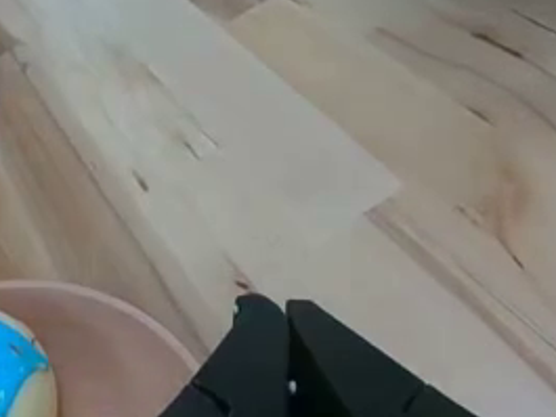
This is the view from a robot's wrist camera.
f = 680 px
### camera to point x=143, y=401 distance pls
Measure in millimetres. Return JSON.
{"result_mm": 210}

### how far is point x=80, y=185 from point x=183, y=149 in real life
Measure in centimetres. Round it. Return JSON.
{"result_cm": 5}

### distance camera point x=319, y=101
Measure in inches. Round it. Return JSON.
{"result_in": 12}

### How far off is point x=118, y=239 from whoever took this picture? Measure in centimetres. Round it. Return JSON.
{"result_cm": 27}

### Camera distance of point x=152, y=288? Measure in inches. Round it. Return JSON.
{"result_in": 10}

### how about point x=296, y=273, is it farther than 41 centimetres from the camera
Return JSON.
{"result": false}

